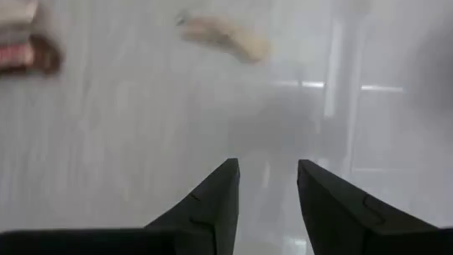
- Reading this photo right to left, which comes first, the cream twist or the maroon bar? Return JSON.
- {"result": "the cream twist"}
- Sliding the maroon bar toward the cream twist? Push it right or left, as the camera sees it? Return JSON.
- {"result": "right"}
